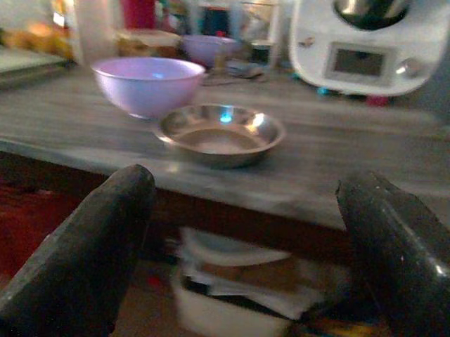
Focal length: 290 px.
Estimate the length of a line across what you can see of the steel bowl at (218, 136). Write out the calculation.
True size: about 12.8 cm
Opposite edges: (155, 133), (281, 139)
Size in pixels = sqrt((281 - 155)^2 + (139 - 133)^2) = 126 px
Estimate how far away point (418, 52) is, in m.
0.528
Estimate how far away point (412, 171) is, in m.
0.315
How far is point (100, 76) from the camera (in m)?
0.344
